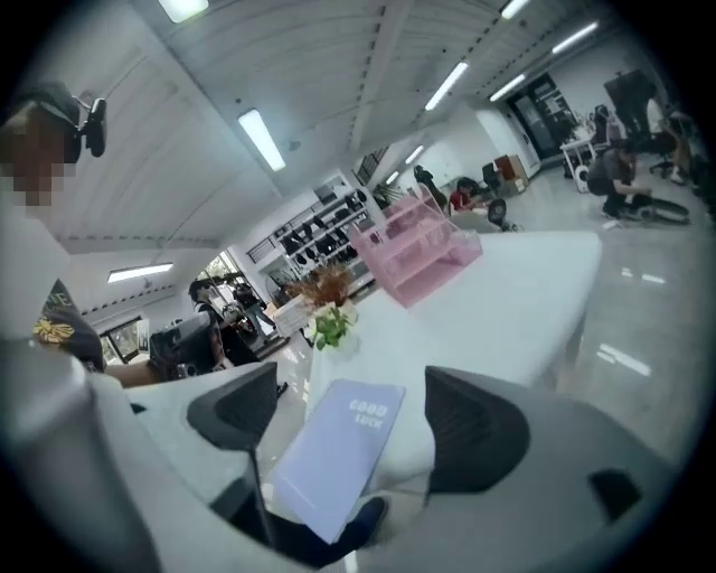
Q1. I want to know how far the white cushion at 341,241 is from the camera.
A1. I can't see the white cushion here.

Q2. depth from camera for the organizer at 421,252
A2. 0.425 m

